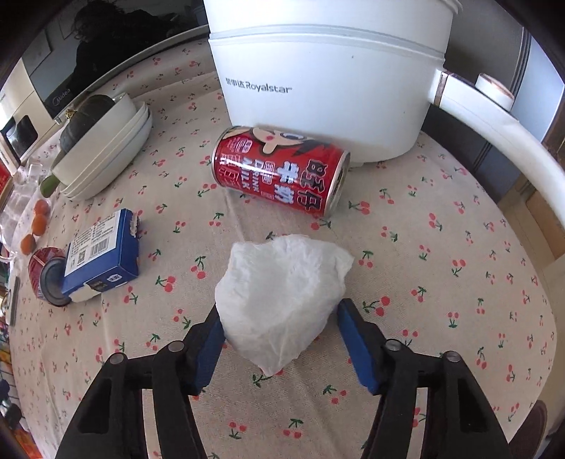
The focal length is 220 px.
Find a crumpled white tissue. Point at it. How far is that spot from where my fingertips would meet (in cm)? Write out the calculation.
Where the fingertips would meet: at (285, 308), depth: about 12.9 cm
Crumpled white tissue: at (282, 282), depth: about 10.3 cm
Ahead = object depth - fingertip depth = 10.3 - 12.9 = -2.6 cm
Right of the fingertips: about -0.2 cm
Down from the fingertips: about -2.0 cm
Straight-line distance = sqrt(ahead^2 + right^2 + down^2) = sqrt((-2.6)^2 + (-0.2)^2 + (-2.0)^2) = 3.3 cm
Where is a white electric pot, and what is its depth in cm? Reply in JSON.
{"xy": [317, 71], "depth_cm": 9.7}
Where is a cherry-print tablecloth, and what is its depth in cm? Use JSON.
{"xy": [441, 282], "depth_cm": 12.2}
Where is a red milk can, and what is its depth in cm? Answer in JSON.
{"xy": [279, 173], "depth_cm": 12.2}
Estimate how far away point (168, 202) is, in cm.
17.2
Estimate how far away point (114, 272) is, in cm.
12.2
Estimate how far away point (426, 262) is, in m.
0.130
